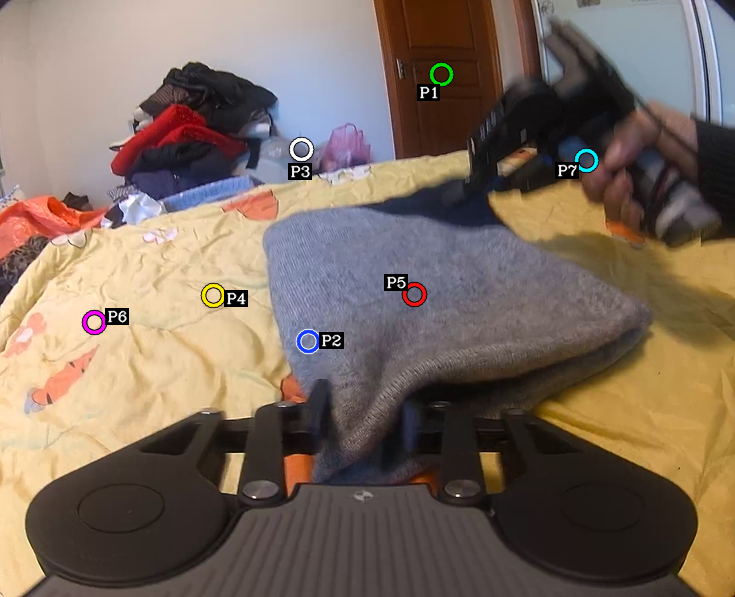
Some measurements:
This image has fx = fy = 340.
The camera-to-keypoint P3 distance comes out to 173.3 cm.
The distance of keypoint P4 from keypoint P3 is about 168.8 cm.
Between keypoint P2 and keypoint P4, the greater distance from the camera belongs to keypoint P4.
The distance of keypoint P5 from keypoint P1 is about 243.3 cm.
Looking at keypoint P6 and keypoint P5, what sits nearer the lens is keypoint P5.
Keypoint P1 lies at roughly 194.2 cm from the camera.
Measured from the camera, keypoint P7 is 18.3 cm away.
